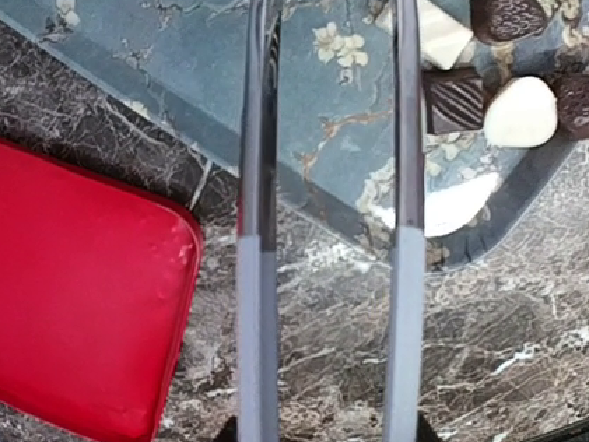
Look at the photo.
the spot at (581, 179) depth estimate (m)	0.213
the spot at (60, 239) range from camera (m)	0.230
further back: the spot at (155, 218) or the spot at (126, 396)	spot at (126, 396)
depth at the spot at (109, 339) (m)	0.254
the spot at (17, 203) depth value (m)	0.223
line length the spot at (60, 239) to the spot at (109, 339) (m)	0.064
